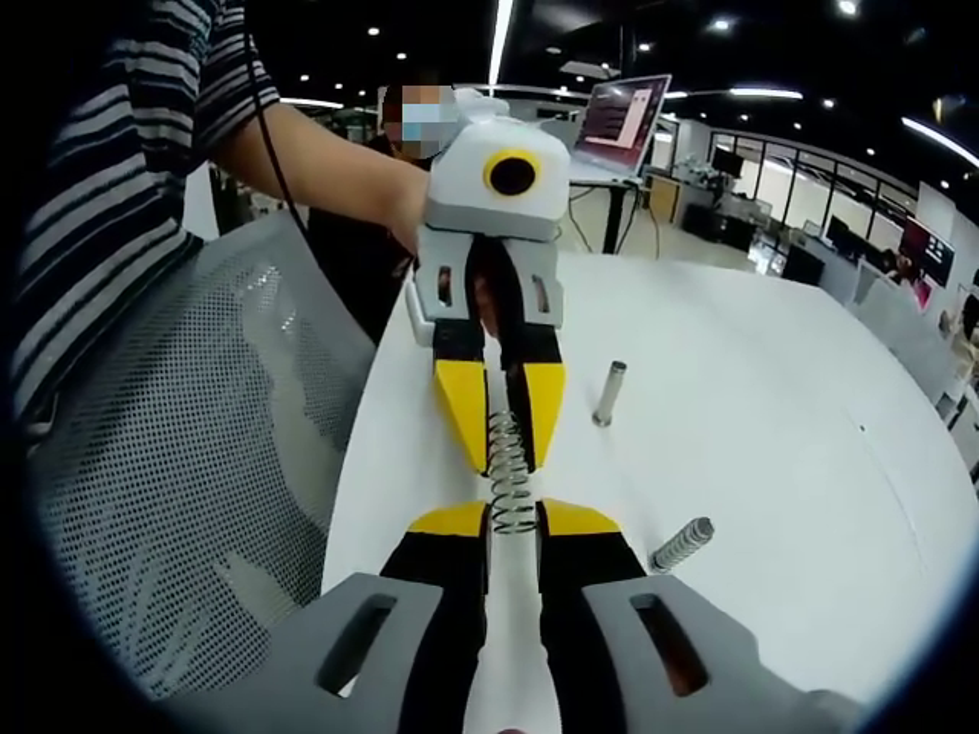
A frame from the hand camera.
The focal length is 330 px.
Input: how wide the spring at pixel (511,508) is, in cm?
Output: 1.7 centimetres
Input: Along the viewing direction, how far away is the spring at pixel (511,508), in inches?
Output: 4.8 inches
